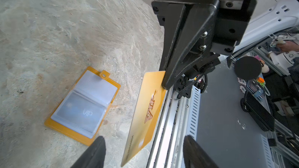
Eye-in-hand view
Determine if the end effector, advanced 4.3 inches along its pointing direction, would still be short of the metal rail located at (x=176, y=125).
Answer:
yes
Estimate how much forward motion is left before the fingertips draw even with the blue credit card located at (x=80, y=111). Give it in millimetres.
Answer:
163 millimetres
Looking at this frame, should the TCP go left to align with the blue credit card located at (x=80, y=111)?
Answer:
yes
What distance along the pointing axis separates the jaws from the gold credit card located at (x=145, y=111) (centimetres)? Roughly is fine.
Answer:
3 centimetres
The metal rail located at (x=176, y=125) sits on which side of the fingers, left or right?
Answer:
right
